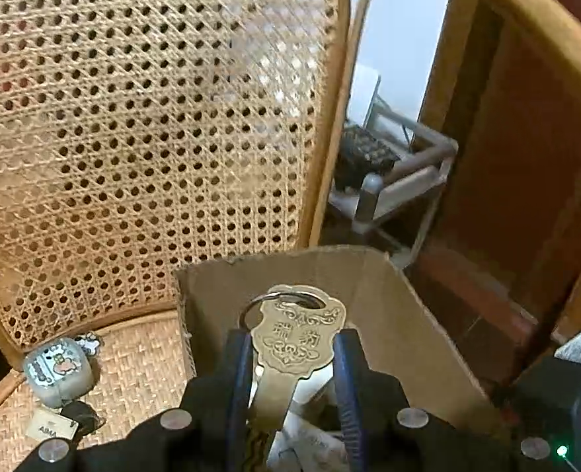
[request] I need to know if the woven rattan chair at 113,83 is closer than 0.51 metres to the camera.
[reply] Yes.
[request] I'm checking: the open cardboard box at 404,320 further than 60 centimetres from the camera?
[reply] No.
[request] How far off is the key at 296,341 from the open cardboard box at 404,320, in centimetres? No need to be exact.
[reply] 18 centimetres.
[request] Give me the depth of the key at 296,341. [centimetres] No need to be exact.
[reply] 13 centimetres.
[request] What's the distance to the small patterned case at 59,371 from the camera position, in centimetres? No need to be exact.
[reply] 28 centimetres.
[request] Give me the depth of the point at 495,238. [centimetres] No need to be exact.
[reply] 106 centimetres.
